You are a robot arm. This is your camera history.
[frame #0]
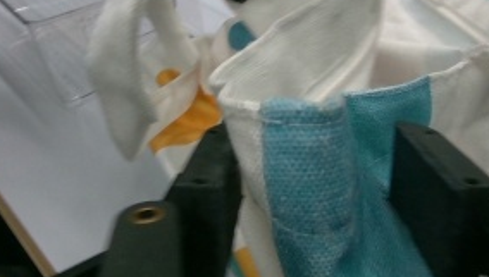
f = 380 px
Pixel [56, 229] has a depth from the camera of two hundred forty-six millimetres.
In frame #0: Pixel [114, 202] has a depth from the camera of two hundred fifty-nine millimetres.
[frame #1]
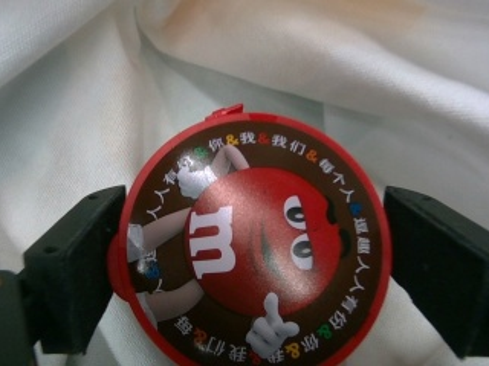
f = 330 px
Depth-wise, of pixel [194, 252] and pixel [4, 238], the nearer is pixel [194, 252].
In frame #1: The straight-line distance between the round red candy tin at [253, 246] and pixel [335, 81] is seventy millimetres.
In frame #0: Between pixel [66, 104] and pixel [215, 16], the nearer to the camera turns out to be pixel [66, 104].
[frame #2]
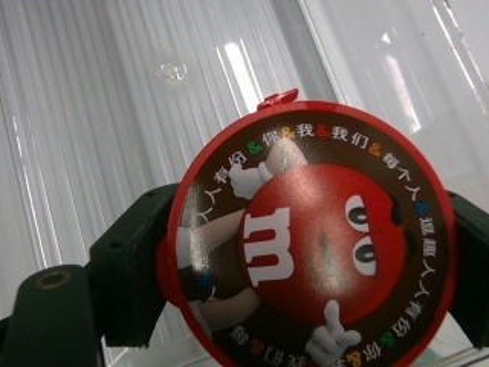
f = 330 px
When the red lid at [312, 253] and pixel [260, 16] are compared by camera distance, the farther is pixel [260, 16].
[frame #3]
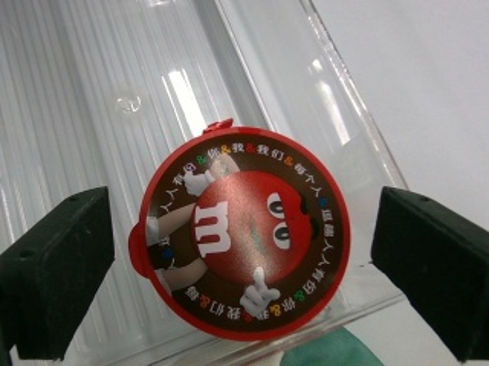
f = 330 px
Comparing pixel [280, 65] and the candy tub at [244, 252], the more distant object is pixel [280, 65].
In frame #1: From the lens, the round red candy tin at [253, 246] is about seventy-four millimetres away.
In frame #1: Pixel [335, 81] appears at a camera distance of one hundred fifteen millimetres.
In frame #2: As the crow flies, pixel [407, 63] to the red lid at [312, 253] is one hundred fifty millimetres.
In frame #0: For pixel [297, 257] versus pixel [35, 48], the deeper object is pixel [35, 48].
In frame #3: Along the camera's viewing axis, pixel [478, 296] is sixty-eight millimetres out.
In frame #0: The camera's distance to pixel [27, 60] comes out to three hundred seventy-four millimetres.
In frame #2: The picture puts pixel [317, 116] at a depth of sixty-five millimetres.
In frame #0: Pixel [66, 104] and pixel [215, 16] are one hundred ninety-seven millimetres apart.
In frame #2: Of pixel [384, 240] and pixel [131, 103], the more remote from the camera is pixel [131, 103].
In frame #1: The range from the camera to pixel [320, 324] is seventy-two millimetres.
